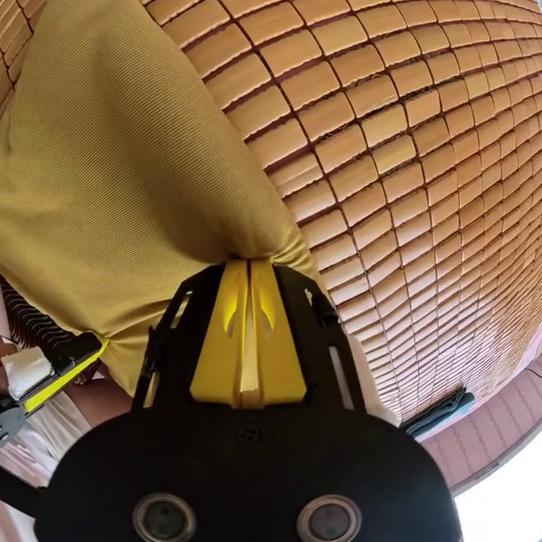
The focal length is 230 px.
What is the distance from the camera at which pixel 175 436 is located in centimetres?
4.4

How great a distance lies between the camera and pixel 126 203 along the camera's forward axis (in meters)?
0.106

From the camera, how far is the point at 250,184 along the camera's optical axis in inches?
4.29

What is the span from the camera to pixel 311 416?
0.166 feet

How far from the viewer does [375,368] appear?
0.920ft

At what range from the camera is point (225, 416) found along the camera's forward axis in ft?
0.163

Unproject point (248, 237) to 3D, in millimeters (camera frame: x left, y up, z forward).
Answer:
(12, 18, 120)

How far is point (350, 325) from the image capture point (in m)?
0.227

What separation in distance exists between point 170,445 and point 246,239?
9.8 centimetres

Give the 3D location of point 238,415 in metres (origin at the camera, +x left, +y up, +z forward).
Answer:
(0.007, -0.036, 0.050)

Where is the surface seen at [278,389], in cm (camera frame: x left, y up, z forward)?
(-0.3, -3.4, 6.1)

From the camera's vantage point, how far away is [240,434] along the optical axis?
0.047m

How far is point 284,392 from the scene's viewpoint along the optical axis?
0.061 metres
